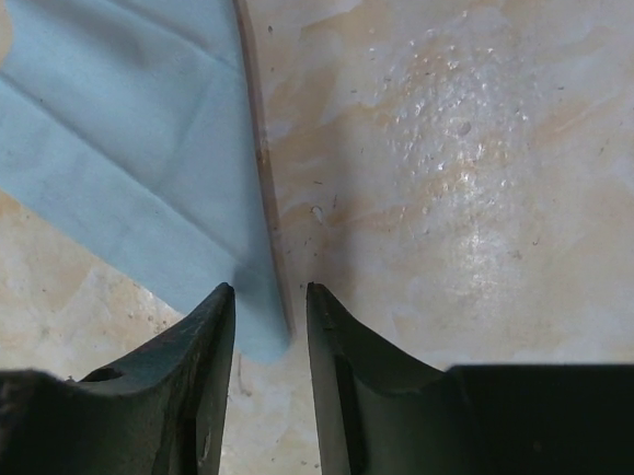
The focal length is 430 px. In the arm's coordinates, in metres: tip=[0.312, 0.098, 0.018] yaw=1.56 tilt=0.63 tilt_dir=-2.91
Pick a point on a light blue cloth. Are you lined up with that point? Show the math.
Light blue cloth: at (119, 130)
Spot straight below the gripper: (275, 285)
Gap right in the image: about -0.054 m
Gap up in the image: about 0.052 m
Image right, in the arm's axes = (cos(yaw), sin(yaw)) = (cos(1.56), sin(1.56)) = (0.011, 1.000)
Image up, in the arm's axes = (-sin(yaw), cos(yaw)) = (-1.000, 0.011)
Move = gap right * image right + gap up * image up = -0.054 * (0.011, 1.000) + 0.052 * (-1.000, 0.011) = (-0.053, -0.053) m
New position = tip + move = (0.312, 0.098) + (-0.053, -0.053) = (0.259, 0.045) m
Length of the move = sqrt((-0.053)^2 + (-0.053)^2) = 0.075 m
Lined up (within 0.02 m)? 0.075 >= 0.02, so no
